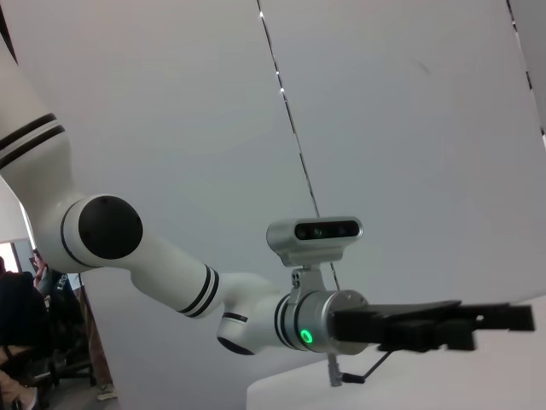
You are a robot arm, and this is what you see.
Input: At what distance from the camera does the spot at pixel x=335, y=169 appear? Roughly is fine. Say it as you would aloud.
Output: eighty-four centimetres
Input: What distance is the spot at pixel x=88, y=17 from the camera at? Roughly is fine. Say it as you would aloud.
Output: seventy-seven centimetres
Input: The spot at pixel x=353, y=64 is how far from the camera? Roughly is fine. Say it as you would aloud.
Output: eighty-four centimetres
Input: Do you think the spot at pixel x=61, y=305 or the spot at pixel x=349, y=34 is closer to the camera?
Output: the spot at pixel x=349, y=34
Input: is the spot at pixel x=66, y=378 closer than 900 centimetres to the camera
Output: yes
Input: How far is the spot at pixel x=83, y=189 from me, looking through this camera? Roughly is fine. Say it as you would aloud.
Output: seventy-nine centimetres
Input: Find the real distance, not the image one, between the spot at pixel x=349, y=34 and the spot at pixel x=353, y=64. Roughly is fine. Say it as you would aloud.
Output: five centimetres
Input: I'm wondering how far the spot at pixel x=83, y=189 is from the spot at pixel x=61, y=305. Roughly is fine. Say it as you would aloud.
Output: four hundred sixteen centimetres
